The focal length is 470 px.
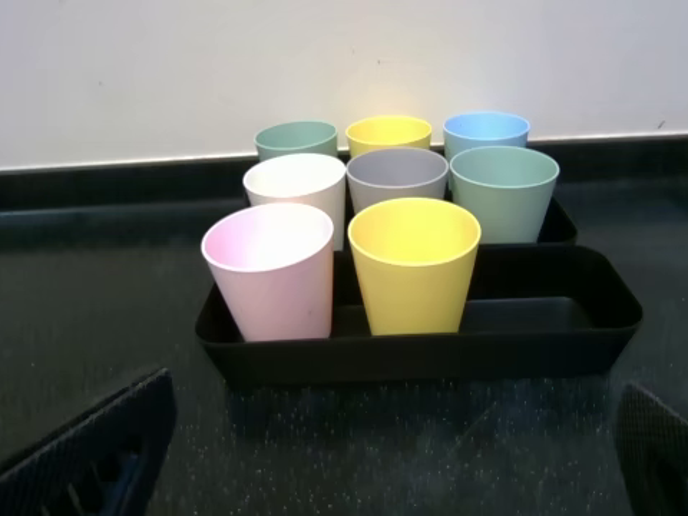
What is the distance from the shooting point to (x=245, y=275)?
246mm

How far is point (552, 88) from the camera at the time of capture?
435 mm

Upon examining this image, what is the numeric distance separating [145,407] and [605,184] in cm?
49.7

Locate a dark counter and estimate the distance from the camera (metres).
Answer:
(50, 316), 0.381 metres

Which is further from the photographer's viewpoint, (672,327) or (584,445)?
(672,327)

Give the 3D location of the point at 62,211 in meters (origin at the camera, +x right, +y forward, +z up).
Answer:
(-0.321, 0.547, 0.053)

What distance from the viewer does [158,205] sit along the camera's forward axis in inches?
21.00

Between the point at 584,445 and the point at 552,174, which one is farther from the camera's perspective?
the point at 552,174

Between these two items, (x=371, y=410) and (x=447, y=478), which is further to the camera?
(x=371, y=410)

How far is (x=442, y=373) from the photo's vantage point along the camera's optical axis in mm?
274

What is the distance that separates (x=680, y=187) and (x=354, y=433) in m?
0.427

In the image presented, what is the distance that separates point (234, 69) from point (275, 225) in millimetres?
234

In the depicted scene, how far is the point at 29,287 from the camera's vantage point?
0.420m

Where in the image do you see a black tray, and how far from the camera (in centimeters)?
(595, 337), 24.5 centimeters

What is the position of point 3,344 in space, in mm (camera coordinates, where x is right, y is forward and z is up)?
(-250, 354, -64)

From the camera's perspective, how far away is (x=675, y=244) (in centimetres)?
37.3

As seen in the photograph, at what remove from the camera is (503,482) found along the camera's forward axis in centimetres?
22.2

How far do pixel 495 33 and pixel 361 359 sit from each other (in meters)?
0.328

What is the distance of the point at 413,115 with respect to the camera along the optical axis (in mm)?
460
